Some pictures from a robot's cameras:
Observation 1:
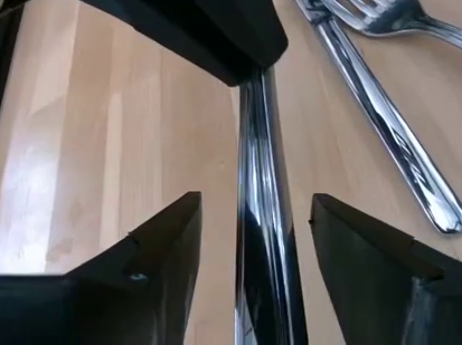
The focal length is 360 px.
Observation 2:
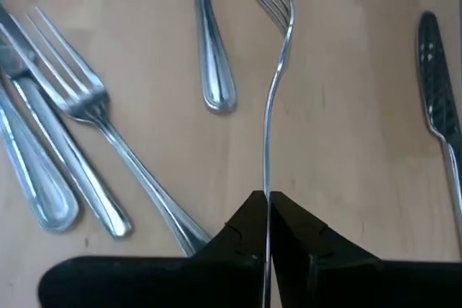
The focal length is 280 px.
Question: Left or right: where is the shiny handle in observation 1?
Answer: right

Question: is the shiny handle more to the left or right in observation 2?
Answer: left

